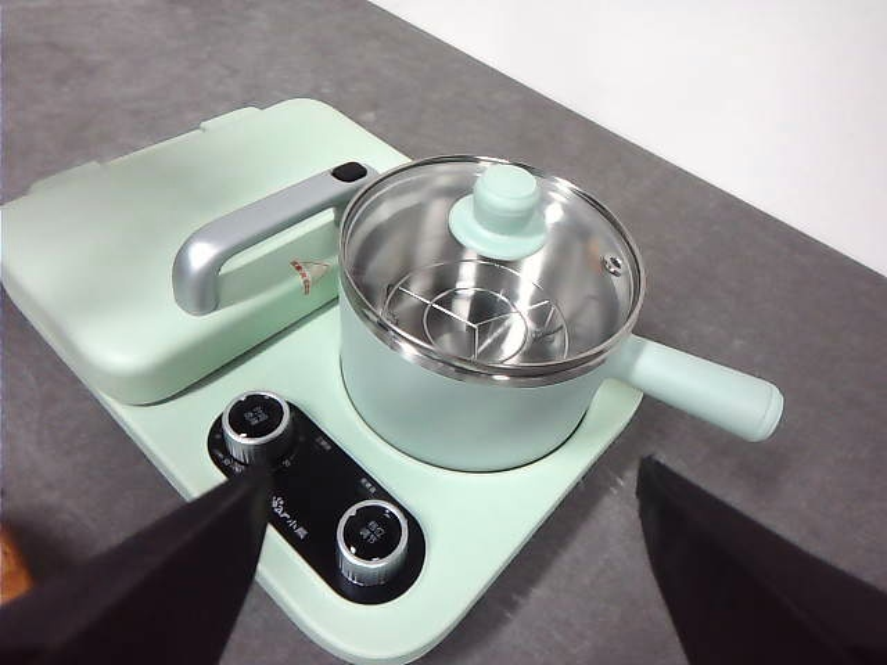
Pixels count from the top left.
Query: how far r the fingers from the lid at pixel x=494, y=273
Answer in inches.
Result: 9.9in
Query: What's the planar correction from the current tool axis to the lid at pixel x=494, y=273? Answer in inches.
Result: right: 0.9in, then down: 1.1in
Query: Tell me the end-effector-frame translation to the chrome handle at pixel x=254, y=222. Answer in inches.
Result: left: 4.2in, then up: 0.2in, then forward: 9.0in
